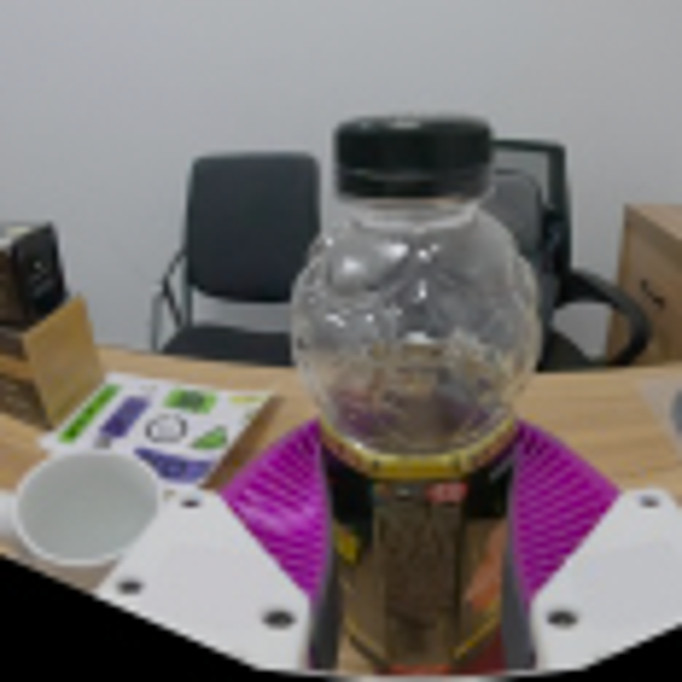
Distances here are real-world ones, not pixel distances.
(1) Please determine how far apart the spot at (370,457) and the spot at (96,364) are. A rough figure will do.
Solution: 44 centimeters
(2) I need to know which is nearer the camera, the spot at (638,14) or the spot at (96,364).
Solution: The spot at (96,364)
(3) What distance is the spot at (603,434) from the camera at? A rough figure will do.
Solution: 38 centimeters
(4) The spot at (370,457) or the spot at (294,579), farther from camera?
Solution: The spot at (370,457)
